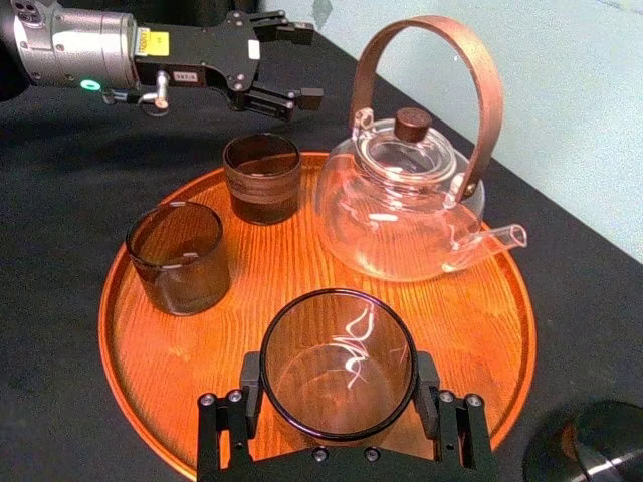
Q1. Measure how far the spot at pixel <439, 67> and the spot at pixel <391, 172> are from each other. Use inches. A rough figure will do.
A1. Around 13 inches.

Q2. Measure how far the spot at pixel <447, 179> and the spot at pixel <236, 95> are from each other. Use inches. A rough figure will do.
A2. Around 7 inches.

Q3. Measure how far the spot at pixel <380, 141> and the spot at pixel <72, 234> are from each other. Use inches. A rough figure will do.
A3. Around 11 inches.

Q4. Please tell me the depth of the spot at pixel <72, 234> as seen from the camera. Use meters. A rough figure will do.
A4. 0.36 meters, roughly.

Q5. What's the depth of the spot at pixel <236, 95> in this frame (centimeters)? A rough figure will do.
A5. Approximately 32 centimeters.

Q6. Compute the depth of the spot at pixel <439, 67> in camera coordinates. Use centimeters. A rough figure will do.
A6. Roughly 53 centimeters from the viewpoint.

